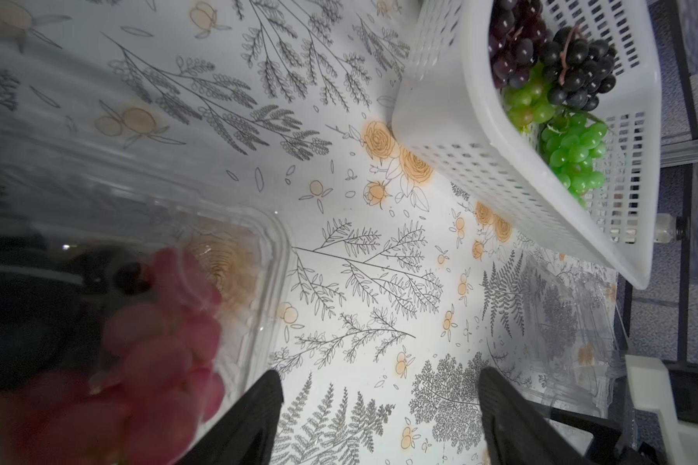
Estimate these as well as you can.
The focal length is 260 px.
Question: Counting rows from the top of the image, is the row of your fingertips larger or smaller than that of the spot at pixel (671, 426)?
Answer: smaller

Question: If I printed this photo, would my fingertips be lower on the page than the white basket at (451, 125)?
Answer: yes

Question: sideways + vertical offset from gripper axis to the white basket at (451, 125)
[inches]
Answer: right: 1.6 in and up: 2.8 in

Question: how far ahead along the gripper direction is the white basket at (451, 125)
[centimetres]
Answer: 8.7 cm

